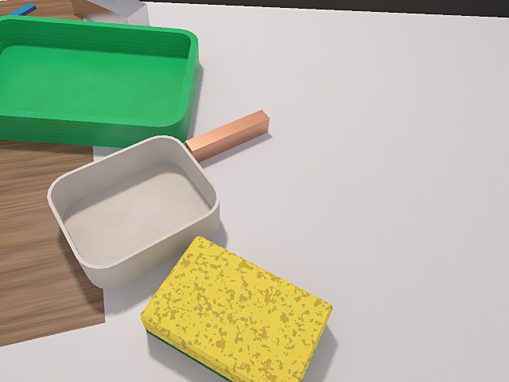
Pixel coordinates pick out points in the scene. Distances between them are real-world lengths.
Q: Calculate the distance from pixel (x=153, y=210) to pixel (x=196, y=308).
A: 4 inches.
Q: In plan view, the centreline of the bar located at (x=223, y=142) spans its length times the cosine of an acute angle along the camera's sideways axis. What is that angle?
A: 34°.
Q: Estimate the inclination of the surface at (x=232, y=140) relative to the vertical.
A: 0°.
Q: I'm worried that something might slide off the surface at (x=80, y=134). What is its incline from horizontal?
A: 90°.
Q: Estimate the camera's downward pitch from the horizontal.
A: 54°.
